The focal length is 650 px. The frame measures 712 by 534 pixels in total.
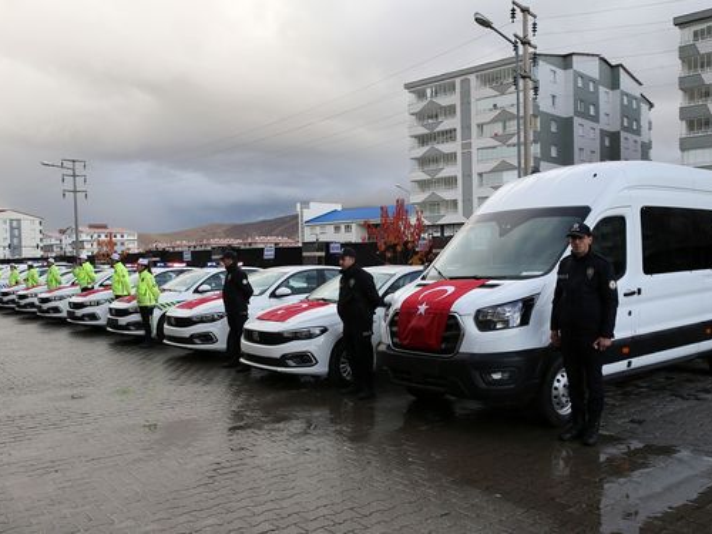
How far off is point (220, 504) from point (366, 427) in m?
2.25

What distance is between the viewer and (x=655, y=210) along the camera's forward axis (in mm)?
7267

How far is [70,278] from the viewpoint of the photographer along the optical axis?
2196cm

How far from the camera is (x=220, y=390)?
8248 mm

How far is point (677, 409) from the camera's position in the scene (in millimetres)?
6909

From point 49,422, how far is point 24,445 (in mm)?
848

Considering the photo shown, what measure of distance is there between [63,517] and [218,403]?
3353mm

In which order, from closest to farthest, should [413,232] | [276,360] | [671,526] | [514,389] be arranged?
[671,526] → [514,389] → [276,360] → [413,232]

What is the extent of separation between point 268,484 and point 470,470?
158 cm

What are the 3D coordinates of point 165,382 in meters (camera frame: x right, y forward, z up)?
(-2.64, 8.89, -1.60)

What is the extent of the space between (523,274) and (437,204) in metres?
69.1

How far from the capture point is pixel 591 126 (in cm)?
7444

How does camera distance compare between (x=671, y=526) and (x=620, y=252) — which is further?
(x=620, y=252)

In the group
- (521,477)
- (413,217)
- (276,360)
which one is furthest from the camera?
(413,217)

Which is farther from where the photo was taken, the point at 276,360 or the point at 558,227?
the point at 276,360

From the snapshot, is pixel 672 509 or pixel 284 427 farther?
pixel 284 427

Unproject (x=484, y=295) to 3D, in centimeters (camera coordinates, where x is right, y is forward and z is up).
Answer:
(118, 598, -26)

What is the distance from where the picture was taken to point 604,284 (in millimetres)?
5523

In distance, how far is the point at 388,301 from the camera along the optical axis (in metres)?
7.69

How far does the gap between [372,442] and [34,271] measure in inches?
789

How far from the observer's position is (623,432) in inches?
241

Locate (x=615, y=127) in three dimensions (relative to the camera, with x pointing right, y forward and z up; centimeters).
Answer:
(3146, 7948, 1692)

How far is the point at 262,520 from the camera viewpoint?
13.6ft
